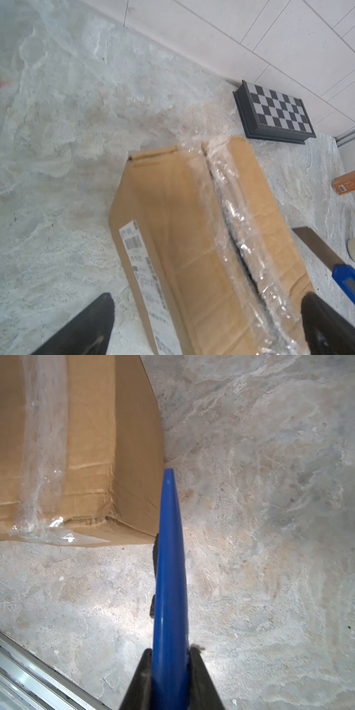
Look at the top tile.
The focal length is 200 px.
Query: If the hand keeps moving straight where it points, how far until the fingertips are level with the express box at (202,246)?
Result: 5.2 cm
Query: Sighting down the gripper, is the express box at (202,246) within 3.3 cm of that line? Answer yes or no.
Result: yes
